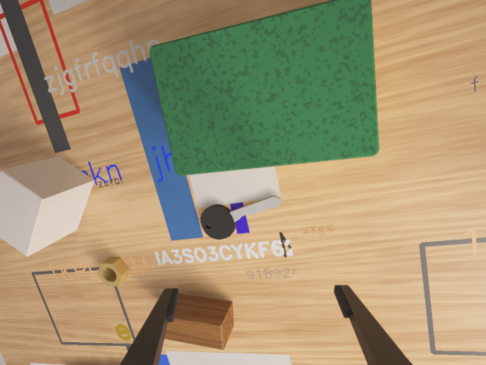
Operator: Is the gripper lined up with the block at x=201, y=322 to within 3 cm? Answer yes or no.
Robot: no
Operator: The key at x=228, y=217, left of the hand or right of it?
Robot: left
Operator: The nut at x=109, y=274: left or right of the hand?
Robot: left
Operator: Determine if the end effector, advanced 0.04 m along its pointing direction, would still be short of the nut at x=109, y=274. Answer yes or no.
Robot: yes
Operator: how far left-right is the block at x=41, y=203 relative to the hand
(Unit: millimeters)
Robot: 127 mm to the left
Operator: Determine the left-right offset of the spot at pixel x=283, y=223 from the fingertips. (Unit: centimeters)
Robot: 2.1 cm to the right
